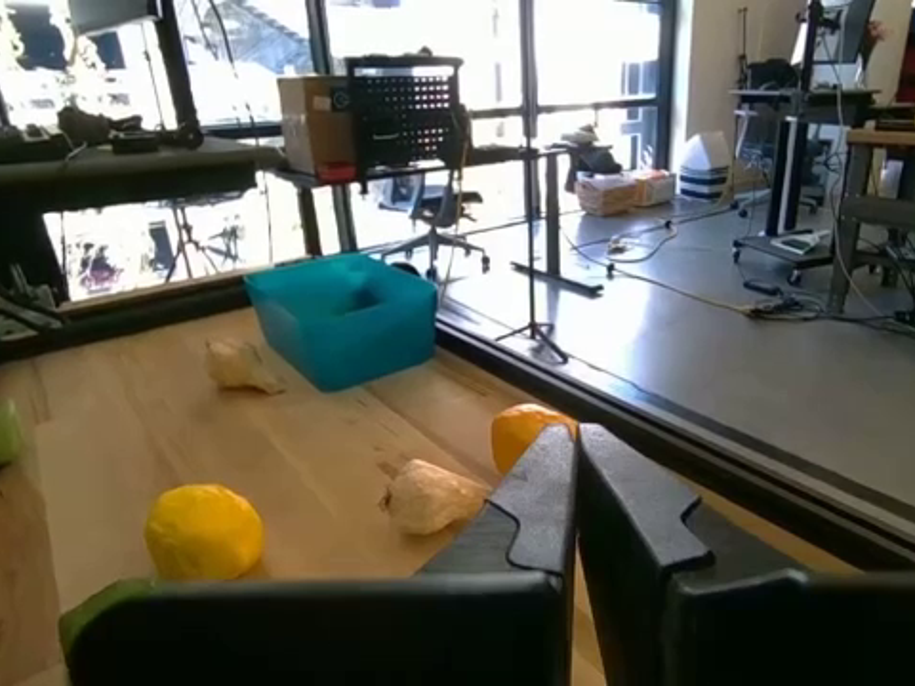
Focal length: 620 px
[request] Estimate the left/right move needed to align the gripper with the yellow lemon located at (204, 524). Use centimetres. Answer in a sentence.
[reply] Measured left/right from the fingertips, the yellow lemon located at (204, 524) sits 16.8 cm to the left.
[request] wrist camera vertical offset from the tool axis to the yellow lemon located at (204, 524)
Use centimetres. Answer in a sentence.
[reply] In the wrist view, the vertical jog that puts the tool tip in line with the yellow lemon located at (204, 524) is 13.3 cm down.
[request] The yellow lemon located at (204, 524): how far in front of the fingers, along the direction the hand points (centimetres)? Answer in a sentence.
[reply] Along the gripper's pointing direction, the yellow lemon located at (204, 524) lies ahead of the fingertips by 15.3 cm.
